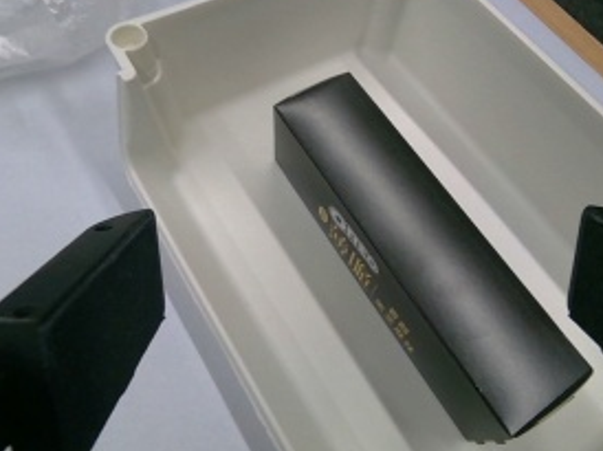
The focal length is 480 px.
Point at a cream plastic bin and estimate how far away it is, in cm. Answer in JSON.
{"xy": [370, 14], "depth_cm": 32.3}
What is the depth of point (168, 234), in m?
0.238
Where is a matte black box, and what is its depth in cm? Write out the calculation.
Pixel: (496, 359)
Edge pixels: (285, 101), (540, 418)
Apparent size = √((540 − 285)² + (418 − 101)²) = 407 px
Real size ≈ 18.1 cm
Depth = focal length × real size ÷ apparent size = 480 × 18.1 ÷ 407 = 21.3 cm
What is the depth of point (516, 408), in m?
0.187
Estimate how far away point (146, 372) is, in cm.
23.1
